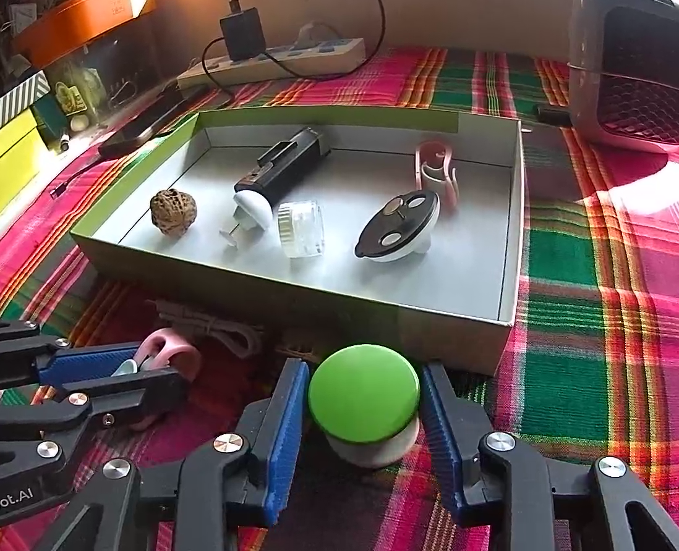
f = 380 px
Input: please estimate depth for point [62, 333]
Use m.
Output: 0.187m
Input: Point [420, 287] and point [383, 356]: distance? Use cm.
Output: 6.1cm
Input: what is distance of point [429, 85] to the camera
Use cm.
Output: 33.4cm
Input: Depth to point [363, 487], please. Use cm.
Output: 11.6cm
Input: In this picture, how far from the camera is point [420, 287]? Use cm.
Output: 16.7cm
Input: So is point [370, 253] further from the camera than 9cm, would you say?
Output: yep
